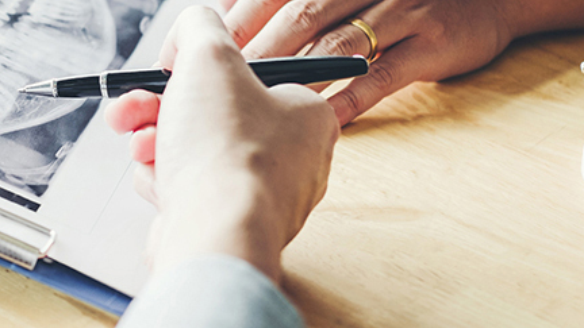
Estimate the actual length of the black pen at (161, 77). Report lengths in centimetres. 14.7 centimetres
